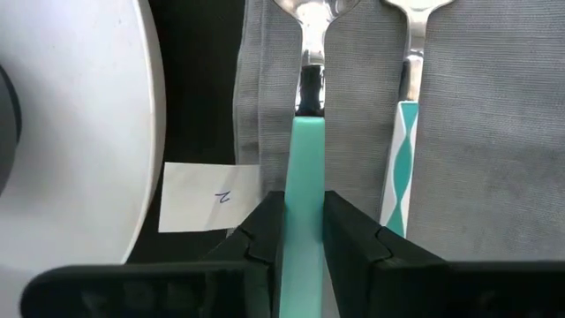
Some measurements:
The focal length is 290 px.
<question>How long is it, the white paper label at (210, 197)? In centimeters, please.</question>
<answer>Around 3.7 centimeters</answer>
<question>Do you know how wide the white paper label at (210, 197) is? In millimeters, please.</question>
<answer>Around 25 millimeters</answer>
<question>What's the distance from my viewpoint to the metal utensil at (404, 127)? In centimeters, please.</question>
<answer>Around 10.1 centimeters</answer>
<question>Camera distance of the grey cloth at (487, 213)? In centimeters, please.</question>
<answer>Around 10.9 centimeters</answer>
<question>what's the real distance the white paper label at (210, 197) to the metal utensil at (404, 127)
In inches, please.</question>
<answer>Around 3.0 inches</answer>
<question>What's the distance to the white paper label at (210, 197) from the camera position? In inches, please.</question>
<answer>Around 4.3 inches</answer>
